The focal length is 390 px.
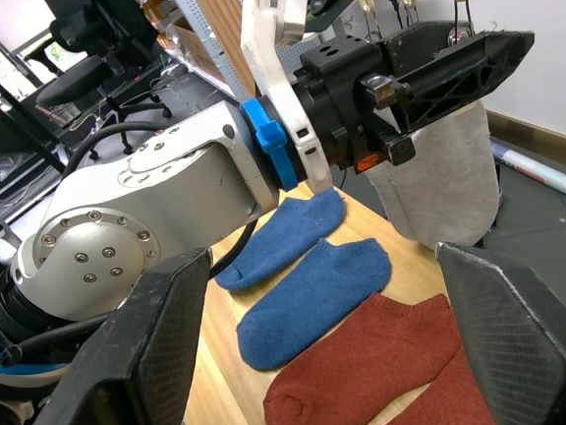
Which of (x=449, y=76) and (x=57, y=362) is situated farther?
(x=57, y=362)

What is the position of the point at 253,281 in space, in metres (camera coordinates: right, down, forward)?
(-0.034, 0.079, 0.435)

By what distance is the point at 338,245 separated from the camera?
42.4cm

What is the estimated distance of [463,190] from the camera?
285 mm

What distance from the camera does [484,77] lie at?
16.3 cm

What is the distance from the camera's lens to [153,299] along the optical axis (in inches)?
2.85

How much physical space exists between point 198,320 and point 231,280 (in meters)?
0.354

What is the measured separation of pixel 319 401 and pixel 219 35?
1.352ft

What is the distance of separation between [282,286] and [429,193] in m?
0.192

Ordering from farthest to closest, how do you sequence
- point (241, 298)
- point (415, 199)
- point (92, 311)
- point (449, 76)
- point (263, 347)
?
point (241, 298), point (263, 347), point (415, 199), point (92, 311), point (449, 76)

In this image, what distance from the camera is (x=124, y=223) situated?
16.6cm

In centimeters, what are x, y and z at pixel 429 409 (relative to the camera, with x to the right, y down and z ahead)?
(11.1, 14.8, 28.1)

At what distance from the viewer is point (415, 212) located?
1.019 feet

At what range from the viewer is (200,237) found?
0.178 m

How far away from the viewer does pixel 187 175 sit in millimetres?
161

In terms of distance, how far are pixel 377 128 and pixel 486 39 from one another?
0.057 m

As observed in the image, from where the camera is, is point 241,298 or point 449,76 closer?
point 449,76
